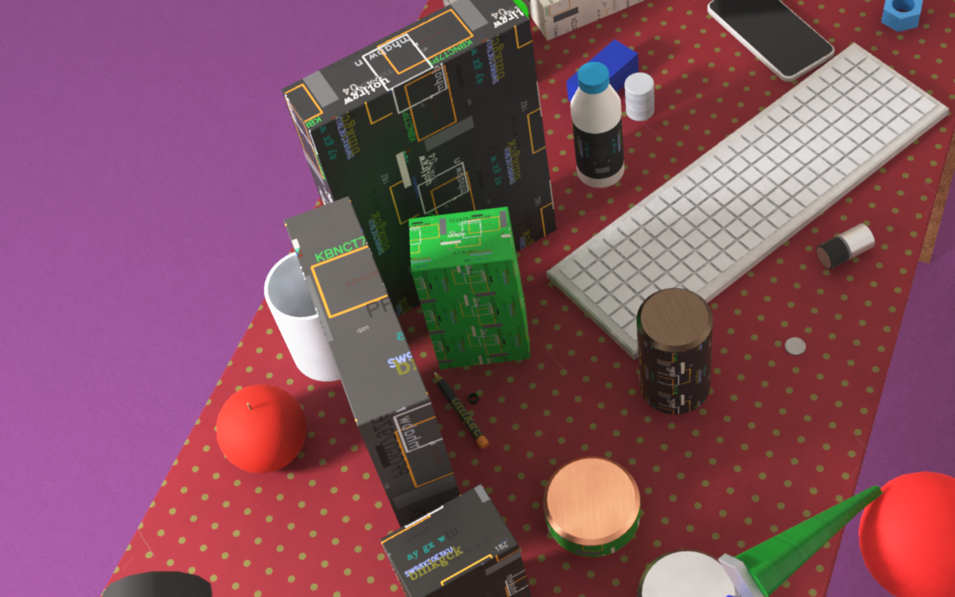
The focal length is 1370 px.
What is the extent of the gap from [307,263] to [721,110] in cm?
59.0

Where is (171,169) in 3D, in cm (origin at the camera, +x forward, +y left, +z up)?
(269.2, 60.3, 25.5)

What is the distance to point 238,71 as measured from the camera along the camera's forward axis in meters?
2.81

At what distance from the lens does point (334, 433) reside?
51.37 inches

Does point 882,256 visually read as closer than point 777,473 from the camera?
No

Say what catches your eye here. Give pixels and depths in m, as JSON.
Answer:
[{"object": "cylinder", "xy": [639, 96], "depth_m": 1.432}, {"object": "battery", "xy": [845, 246], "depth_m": 1.319}]

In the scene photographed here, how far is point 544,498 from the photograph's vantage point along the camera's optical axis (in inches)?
47.50

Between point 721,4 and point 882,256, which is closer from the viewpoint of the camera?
point 882,256

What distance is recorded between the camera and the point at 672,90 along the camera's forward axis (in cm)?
148.4

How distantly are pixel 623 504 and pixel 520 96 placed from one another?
0.37 m

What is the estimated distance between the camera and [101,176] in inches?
106.46

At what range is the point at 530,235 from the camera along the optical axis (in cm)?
138.4

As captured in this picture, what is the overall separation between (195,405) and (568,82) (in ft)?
3.84

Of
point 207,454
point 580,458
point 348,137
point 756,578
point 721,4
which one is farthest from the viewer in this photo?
point 721,4

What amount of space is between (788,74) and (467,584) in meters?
0.71

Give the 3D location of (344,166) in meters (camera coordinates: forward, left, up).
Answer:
(1.162, 0.113, 0.113)

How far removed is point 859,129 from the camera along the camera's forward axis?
140.3 cm

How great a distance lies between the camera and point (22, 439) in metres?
2.40
